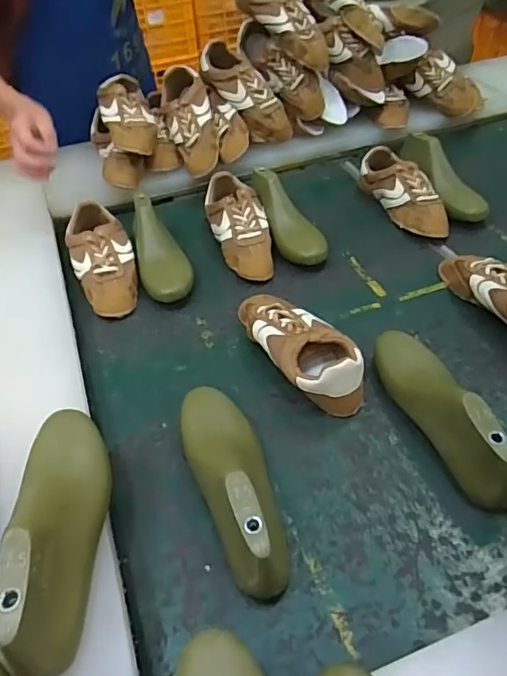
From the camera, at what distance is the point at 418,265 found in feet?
2.779

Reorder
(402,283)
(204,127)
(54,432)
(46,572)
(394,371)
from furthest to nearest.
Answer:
(204,127)
(402,283)
(394,371)
(54,432)
(46,572)

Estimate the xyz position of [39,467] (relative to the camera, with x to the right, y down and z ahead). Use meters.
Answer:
(-0.211, 0.128, 0.518)

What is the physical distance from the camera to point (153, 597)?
50.5 centimetres

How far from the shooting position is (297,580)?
0.510 m

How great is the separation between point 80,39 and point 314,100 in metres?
0.472

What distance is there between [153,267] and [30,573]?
0.506 metres

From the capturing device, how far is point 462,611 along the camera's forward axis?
18.82 inches

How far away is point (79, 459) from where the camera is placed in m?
0.532

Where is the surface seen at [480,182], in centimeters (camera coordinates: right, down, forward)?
(52.4, -36.0, 121.4)

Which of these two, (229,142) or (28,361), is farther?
(229,142)

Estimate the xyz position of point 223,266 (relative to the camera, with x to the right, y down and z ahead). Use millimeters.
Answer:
(-50, -119, 875)

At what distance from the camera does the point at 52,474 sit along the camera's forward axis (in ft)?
1.679

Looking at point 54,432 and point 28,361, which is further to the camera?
point 28,361

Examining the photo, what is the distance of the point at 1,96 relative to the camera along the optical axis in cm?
88.7

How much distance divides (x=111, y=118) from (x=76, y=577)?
2.697ft

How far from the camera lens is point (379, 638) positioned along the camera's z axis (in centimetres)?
46.8

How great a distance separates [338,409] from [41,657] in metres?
0.387

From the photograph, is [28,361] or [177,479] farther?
[28,361]

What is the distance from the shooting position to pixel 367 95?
1.071 meters

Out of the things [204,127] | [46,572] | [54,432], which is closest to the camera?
[46,572]

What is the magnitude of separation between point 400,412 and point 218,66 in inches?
31.14

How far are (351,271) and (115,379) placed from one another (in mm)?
404
